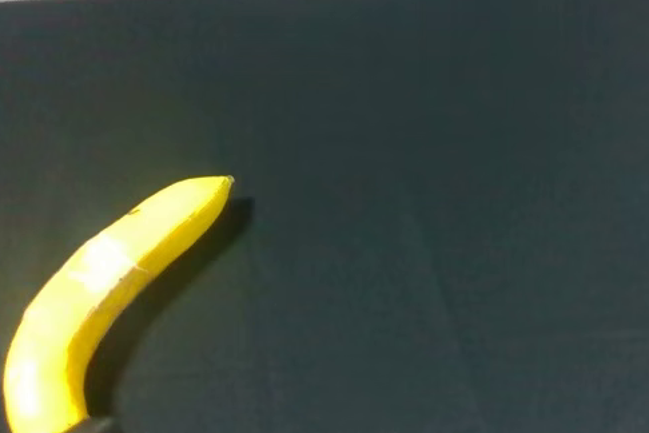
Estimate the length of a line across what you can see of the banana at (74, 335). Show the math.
True size ≈ 15.7 cm
Opposite edges: (11, 432), (174, 183)
Apparent size = √((174 - 11)² + (432 - 183)²) = 298 px
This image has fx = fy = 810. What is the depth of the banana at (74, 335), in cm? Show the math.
Depth = focal length × true size / apparent size = 810 × 15.7 / 298 = 42.7 cm
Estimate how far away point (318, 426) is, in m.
0.40
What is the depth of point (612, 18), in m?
0.64
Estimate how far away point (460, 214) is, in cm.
49.4
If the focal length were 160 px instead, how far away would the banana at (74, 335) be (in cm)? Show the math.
Depth = focal length × true size / apparent size = 160 × 15.7 / 298 = 8.4 cm
